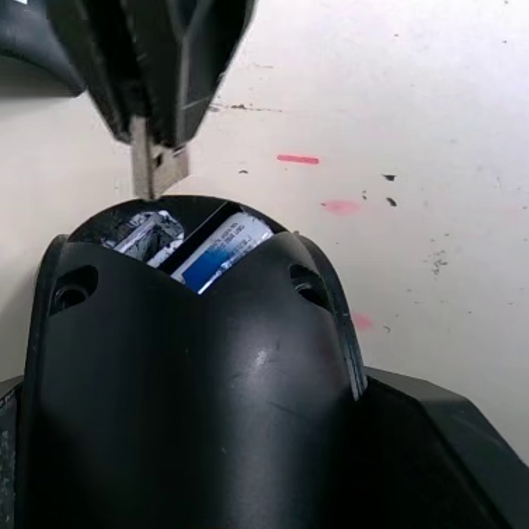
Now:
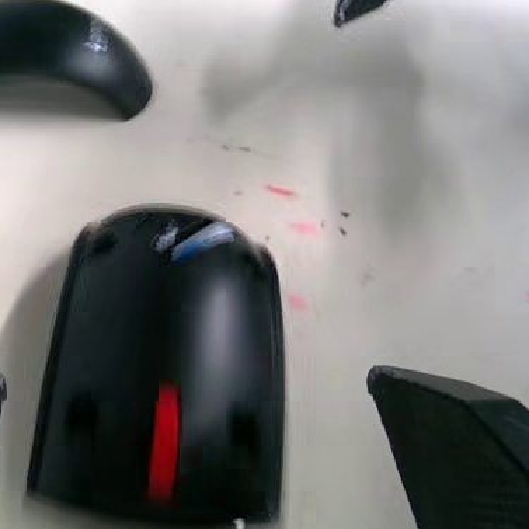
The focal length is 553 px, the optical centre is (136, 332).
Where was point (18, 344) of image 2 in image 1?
out of view
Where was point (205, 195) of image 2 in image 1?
[203, 179]
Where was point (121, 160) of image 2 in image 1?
[79, 149]
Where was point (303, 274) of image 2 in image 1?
[355, 274]
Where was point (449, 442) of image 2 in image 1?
on the gripper
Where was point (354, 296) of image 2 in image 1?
[430, 296]
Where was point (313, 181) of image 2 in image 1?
[337, 138]
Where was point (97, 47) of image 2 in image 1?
out of view
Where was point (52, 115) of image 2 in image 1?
out of view
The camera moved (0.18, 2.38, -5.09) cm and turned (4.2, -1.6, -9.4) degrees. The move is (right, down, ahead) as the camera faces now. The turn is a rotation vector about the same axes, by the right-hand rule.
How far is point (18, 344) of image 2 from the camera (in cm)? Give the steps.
Match in image 1: out of view, so can't triangulate
Depth by eye ≈ 15.8 cm
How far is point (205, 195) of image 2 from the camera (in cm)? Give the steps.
Match in image 1: (203, 179)
Lens distortion: small
Without the rotation = (203, 179) rotated by (-4.2, 1.6, 9.4) degrees = (238, 235)
Parallax in y = 235 − 195 = 40 px
Pixels from centre = 235 − 332 = -97 px
Depth = (focal length × move down − pixels from centre × move ahead) / parallax = (553 × 2.38 − (-97) × (-5.09)) / 40 = (1316.14 − 493.73) / 40 = 822.41 / 40 = 20.6 cm
